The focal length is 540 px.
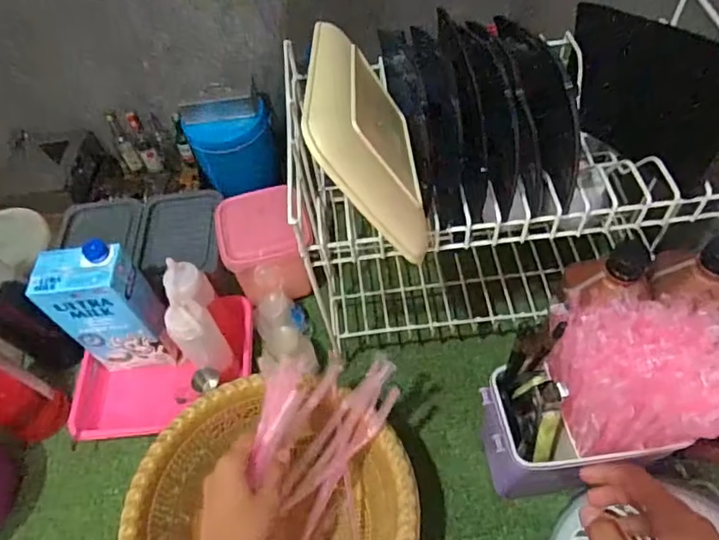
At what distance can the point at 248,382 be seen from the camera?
0.577 metres

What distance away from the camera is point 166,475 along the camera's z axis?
1.786 feet

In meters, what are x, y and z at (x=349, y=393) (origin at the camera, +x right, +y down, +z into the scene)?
(-0.010, 0.125, 0.550)

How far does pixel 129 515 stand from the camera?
50.4 centimetres

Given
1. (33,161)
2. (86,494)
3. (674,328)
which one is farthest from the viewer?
(33,161)

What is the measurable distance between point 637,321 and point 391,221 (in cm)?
22.1

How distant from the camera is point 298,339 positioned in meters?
0.660

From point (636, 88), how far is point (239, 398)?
49.8 centimetres

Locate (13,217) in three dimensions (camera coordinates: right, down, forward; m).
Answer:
(-0.483, -0.073, 0.757)

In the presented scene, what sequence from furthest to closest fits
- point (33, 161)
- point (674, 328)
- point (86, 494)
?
point (33, 161)
point (86, 494)
point (674, 328)

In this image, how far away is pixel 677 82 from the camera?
1.523ft

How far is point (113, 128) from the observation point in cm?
197.0

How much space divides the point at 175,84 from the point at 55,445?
59.52 inches

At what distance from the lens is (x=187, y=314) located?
0.587 metres

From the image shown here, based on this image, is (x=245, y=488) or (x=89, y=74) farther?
(x=89, y=74)

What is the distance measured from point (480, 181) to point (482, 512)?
0.370 meters

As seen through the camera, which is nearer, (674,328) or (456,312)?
(674,328)

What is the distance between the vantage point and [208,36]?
180.9cm

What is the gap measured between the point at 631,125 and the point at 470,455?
39.8 centimetres

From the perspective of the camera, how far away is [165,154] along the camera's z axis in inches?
80.92

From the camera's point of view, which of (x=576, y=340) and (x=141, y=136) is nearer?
(x=576, y=340)

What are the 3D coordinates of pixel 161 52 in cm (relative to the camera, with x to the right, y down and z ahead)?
(-67.7, -74.5, 185.1)

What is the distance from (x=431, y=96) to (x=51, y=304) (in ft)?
1.567
